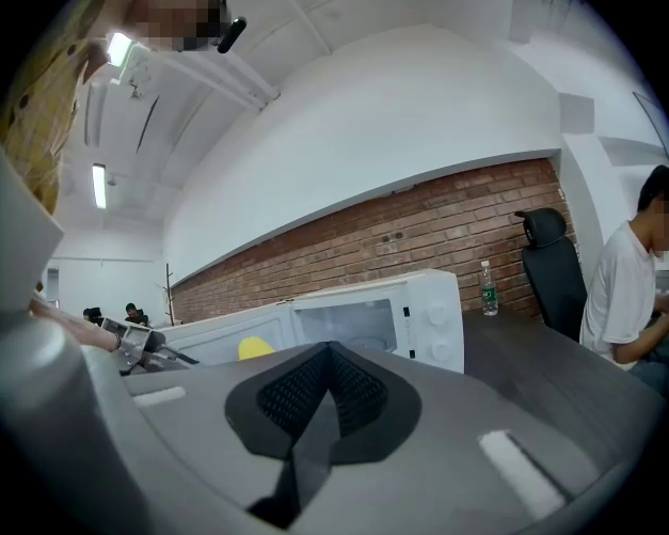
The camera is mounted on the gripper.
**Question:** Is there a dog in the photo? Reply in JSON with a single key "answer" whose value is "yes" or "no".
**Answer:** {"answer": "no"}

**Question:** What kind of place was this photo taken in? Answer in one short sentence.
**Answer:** It is an indoor room with white walls, a strip of brick wall and a dark table.

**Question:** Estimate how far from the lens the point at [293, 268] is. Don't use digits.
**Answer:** one thousand seventy-three millimetres

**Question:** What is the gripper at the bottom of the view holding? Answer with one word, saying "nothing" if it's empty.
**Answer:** Nothing

